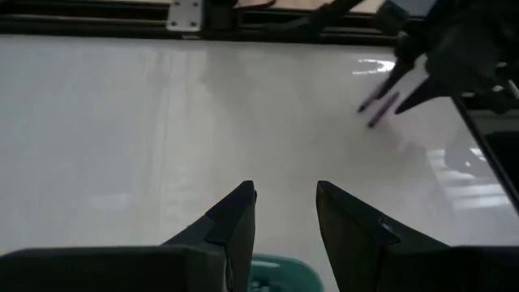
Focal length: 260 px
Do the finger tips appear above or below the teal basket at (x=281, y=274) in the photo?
The finger tips appear above the teal basket at (x=281, y=274) in the photo.
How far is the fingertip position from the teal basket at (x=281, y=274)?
Distance is 15.7 cm.
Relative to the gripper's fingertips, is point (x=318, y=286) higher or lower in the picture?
Point (x=318, y=286) is lower in the picture.
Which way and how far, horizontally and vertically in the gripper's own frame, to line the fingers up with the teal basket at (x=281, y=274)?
It's 0.7 cm right and 13.1 cm down.
